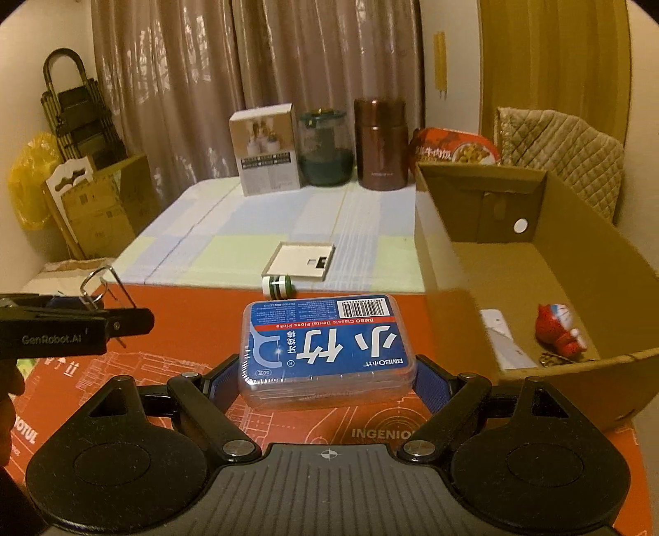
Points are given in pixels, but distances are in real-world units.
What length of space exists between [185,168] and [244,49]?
787 mm

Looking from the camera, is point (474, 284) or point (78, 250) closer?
point (474, 284)

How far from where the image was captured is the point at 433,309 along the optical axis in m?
0.308

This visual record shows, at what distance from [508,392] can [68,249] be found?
5.419ft

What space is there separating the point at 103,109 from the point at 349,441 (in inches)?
86.82

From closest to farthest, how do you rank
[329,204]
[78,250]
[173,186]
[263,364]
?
[263,364] < [329,204] < [78,250] < [173,186]

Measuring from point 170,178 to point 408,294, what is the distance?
176.8 centimetres

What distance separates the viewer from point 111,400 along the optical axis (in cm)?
6.8

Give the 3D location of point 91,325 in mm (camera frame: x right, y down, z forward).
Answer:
(-114, 19, 115)

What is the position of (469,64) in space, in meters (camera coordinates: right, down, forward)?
(0.357, -0.559, 0.571)

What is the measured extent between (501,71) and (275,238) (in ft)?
2.072

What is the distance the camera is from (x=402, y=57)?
1122 mm

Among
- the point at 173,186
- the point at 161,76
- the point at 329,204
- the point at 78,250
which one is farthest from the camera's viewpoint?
the point at 173,186

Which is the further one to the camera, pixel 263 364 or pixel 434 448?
pixel 263 364

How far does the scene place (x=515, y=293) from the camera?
0.346 meters

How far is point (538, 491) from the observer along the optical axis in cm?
3.7

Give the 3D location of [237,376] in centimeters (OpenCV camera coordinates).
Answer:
(-3.7, 3.7, 11.9)

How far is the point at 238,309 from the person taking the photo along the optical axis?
0.382 m

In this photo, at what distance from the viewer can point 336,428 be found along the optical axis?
24.9 centimetres

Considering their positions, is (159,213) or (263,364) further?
(159,213)

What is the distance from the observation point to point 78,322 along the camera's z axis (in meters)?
0.108

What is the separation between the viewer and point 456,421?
68 millimetres

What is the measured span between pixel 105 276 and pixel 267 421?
0.457m
